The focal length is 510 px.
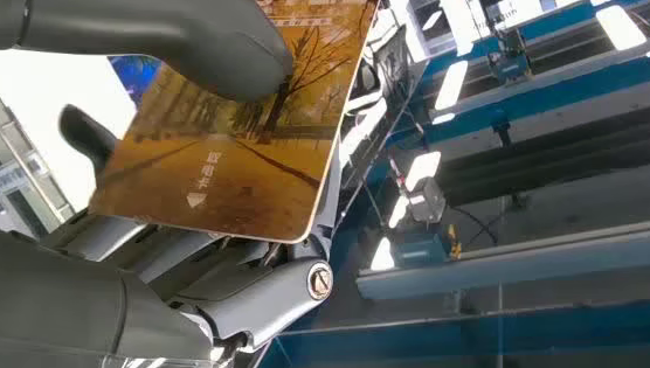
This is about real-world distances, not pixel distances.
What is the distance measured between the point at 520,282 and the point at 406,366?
0.660 m

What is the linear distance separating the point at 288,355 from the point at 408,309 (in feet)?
2.197

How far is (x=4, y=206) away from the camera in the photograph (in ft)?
10.029

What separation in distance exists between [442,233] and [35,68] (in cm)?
260.2

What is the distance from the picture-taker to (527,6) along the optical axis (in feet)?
18.143

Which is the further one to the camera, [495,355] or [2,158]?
[2,158]

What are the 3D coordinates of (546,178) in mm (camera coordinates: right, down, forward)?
(1475, -40, 3507)

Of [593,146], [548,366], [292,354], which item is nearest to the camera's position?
[548,366]

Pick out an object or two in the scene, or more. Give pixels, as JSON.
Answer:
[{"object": "hotel room key card", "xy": [237, 116]}]

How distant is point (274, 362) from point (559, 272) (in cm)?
139.6

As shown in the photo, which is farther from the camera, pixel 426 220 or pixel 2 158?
pixel 2 158

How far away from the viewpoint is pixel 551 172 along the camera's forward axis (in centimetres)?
348.9

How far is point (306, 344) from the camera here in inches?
101.46

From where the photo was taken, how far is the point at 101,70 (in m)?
3.413

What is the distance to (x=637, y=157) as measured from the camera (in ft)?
10.682

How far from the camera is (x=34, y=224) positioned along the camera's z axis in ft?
10.158

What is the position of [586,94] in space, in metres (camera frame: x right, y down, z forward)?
(1.918, -0.667, 3.867)

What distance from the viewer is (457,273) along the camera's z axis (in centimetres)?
249.2
